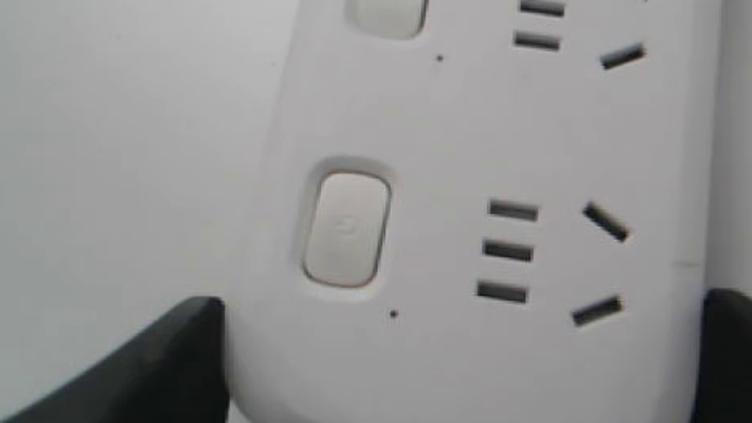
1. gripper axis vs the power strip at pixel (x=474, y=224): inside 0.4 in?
no
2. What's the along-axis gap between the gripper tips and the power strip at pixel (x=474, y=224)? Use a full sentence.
The approach depth from the fingertips to the power strip at pixel (x=474, y=224) is about 0.3 in.
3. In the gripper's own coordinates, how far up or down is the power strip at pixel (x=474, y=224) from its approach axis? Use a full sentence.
The gripper's vertical error to the power strip at pixel (x=474, y=224), expressed in its own frame, is 0.9 in up.
